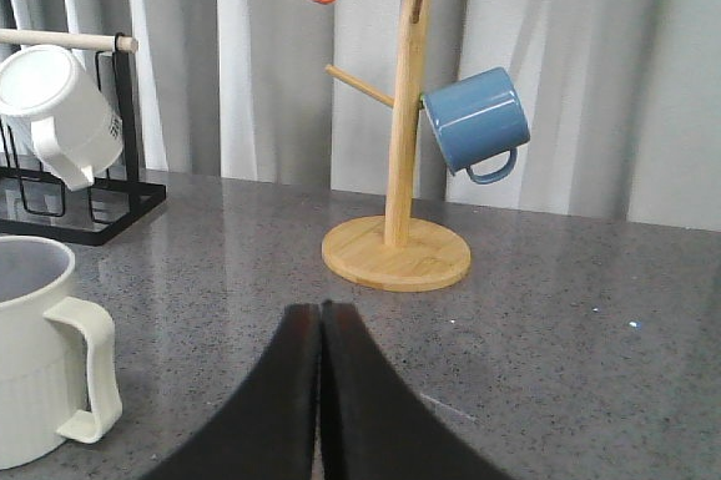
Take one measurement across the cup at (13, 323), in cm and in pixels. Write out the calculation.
Real size ≈ 12.0 cm
Edges: (5, 237), (28, 460)
Size in pixels = √((28 - 5)² + (460 - 237)²) = 224 px
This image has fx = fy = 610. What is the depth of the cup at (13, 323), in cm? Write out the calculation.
Depth = focal length · real size / size in pixels = 610 · 12.0 / 224 = 32.7 cm
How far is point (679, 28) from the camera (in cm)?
57.6
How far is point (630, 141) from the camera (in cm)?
63.7
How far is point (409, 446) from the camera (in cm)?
6.9
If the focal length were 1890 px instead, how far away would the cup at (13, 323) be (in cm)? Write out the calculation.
Depth = focal length · real size / size in pixels = 1890 · 12.0 / 224 = 101.2 cm
